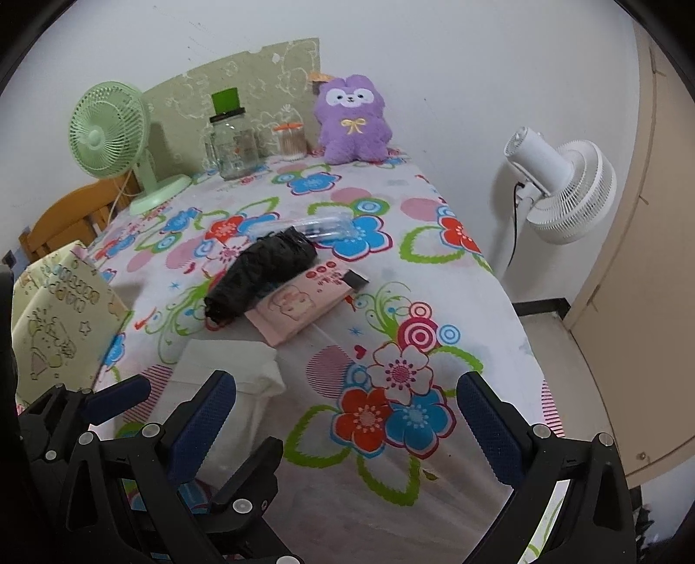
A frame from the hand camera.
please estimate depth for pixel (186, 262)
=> 0.27 metres.
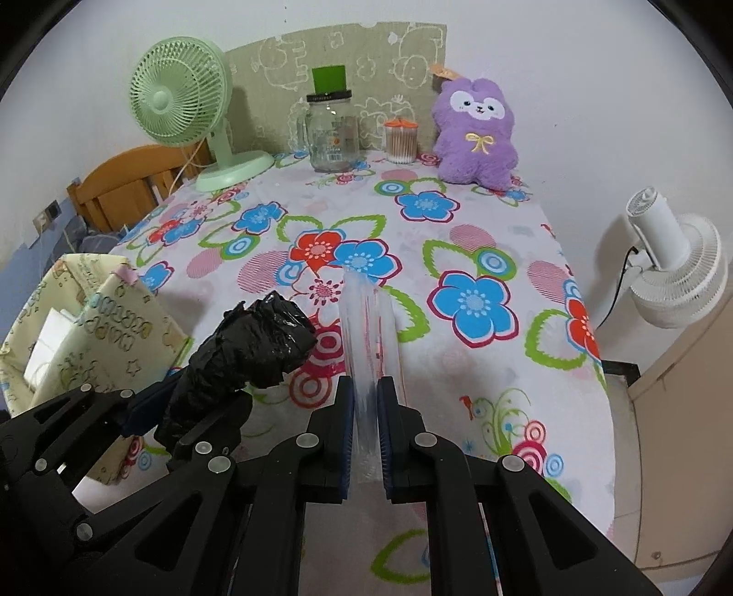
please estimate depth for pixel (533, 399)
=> 0.17 metres.
